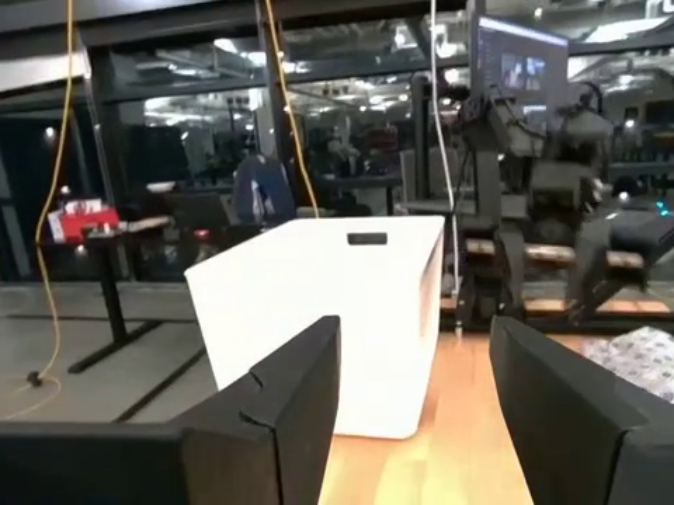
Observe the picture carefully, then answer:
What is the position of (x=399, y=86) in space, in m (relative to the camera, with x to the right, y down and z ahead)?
(0.464, -1.221, 3.314)

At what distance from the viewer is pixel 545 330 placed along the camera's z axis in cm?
82.0

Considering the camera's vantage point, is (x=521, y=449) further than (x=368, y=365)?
No

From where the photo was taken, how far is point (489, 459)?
0.501 m

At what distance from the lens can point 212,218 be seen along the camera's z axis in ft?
7.239

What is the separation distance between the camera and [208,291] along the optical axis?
0.532 m

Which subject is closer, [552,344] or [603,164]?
[552,344]

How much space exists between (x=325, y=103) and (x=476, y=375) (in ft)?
10.192

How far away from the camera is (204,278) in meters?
0.529

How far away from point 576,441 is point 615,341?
2.366 ft

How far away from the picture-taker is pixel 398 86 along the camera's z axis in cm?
331.8

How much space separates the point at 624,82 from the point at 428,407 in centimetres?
341.0

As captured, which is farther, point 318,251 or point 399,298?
point 318,251

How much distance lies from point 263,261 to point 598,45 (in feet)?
11.176

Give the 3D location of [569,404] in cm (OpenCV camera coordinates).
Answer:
(3.7, 2.4, 6.9)

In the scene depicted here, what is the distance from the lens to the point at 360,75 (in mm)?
3372

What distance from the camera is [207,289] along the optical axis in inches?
20.98
